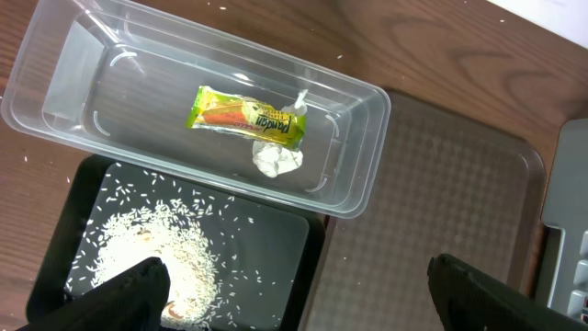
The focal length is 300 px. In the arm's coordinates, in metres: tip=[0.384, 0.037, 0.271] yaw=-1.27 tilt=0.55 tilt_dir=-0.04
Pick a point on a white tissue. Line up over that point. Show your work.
White tissue: at (277, 160)
Going straight down, the gripper lands at: (249, 207)
Error right in the picture: about 0.029 m
Error up in the picture: about 0.056 m
Picture right, in the arm's axes = (cos(yaw), sin(yaw)) = (cos(-1.27), sin(-1.27)) = (0.296, -0.955)
Picture up, in the arm's axes = (-sin(yaw), cos(yaw)) = (0.955, 0.296)
Move = error right * picture right + error up * picture up = 0.029 * (0.296, -0.955) + 0.056 * (0.955, 0.296) = (0.062, -0.011) m
Goal = tip + move = (0.384, 0.037) + (0.062, -0.011) = (0.446, 0.026) m
Length of the move = sqrt(0.062^2 + (-0.011)^2) = 0.063 m
Already lined up (within 0.02 m)? 0.063 >= 0.02, so no
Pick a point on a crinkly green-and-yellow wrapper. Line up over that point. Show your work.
Crinkly green-and-yellow wrapper: at (235, 114)
Going straight down, the gripper lands at: (249, 207)
Error right in the picture: about -0.019 m
Error up in the picture: about 0.107 m
Picture right, in the arm's axes = (cos(yaw), sin(yaw)) = (cos(-1.27), sin(-1.27)) = (0.296, -0.955)
Picture up, in the arm's axes = (-sin(yaw), cos(yaw)) = (0.955, 0.296)
Move = error right * picture right + error up * picture up = -0.019 * (0.296, -0.955) + 0.107 * (0.955, 0.296) = (0.097, 0.050) m
Goal = tip + move = (0.384, 0.037) + (0.097, 0.050) = (0.481, 0.087) m
Length of the move = sqrt(0.097^2 + 0.050^2) = 0.109 m
Already lined up (within 0.02 m)? 0.109 >= 0.02, so no
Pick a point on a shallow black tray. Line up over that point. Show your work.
Shallow black tray: at (278, 242)
Going straight down, the gripper lands at: (249, 207)
Error right in the picture: about 0.037 m
Error up in the picture: about -0.044 m
Picture right, in the arm's axes = (cos(yaw), sin(yaw)) = (cos(-1.27), sin(-1.27)) = (0.296, -0.955)
Picture up, in the arm's axes = (-sin(yaw), cos(yaw)) = (0.955, 0.296)
Move = error right * picture right + error up * picture up = 0.037 * (0.296, -0.955) + (-0.044) * (0.955, 0.296) = (-0.031, -0.048) m
Goal = tip + move = (0.384, 0.037) + (-0.031, -0.048) = (0.353, -0.011) m
Length of the move = sqrt((-0.031)^2 + (-0.048)^2) = 0.057 m
Already lined up (within 0.02 m)? 0.057 >= 0.02, so no
